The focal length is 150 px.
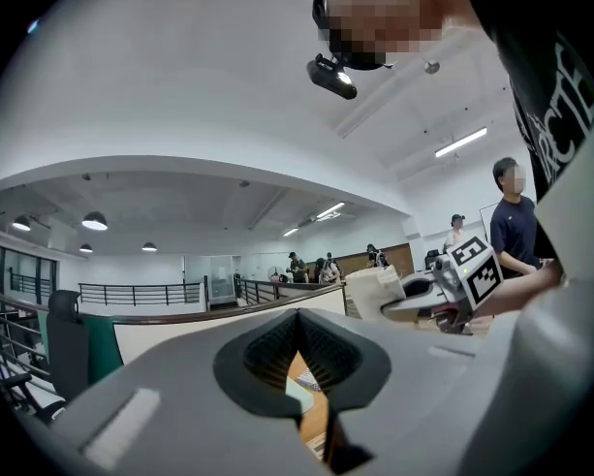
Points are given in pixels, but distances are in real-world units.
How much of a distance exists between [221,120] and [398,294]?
183.0cm

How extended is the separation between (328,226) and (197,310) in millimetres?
6402

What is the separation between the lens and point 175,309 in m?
4.595

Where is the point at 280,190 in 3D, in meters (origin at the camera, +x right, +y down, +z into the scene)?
(-0.447, -1.284, 3.829)

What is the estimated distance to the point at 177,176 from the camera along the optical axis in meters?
2.632

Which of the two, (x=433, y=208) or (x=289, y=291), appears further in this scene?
(x=433, y=208)

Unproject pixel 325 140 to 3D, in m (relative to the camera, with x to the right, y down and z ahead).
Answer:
(0.430, -1.531, 2.012)

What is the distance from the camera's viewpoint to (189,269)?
18.445 ft

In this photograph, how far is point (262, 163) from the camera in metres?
1.280

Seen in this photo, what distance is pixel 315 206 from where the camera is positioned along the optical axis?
16.423 ft

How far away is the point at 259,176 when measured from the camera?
1357 millimetres

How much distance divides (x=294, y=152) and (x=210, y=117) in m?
0.968

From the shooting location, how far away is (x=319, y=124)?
6.752 feet

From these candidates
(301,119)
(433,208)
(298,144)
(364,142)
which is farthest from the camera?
(433,208)

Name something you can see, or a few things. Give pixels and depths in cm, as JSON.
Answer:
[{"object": "cloth", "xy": [374, 288], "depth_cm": 19.0}]

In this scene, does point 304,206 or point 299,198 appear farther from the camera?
point 304,206

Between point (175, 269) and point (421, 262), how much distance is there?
8921mm

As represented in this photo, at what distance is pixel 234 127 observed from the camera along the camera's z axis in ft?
3.960
